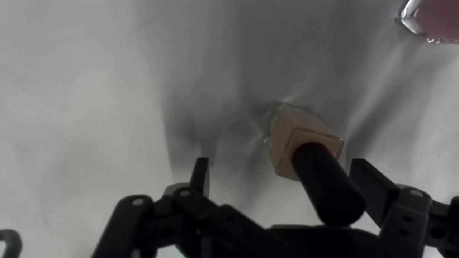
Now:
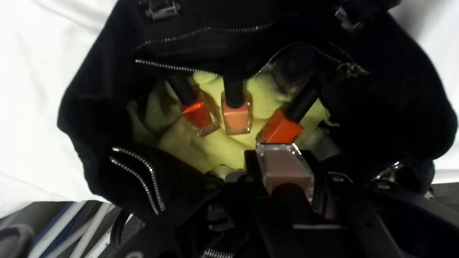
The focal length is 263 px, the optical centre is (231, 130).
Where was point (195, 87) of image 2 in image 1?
out of view
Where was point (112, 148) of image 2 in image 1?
out of view
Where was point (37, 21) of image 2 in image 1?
out of view
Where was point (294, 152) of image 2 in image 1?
moved
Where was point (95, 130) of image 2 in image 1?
out of view
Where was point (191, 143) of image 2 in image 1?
out of view
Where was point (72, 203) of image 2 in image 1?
out of view
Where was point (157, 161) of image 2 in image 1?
out of view
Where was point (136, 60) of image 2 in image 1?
out of view
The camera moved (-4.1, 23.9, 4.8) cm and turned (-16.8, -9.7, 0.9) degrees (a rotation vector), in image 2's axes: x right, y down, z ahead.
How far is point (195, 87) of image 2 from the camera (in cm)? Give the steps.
In image 1: out of view, so can't triangulate
Depth: about 25.8 cm
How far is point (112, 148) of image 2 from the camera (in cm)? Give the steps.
In image 1: out of view, so can't triangulate
Depth: about 18.0 cm
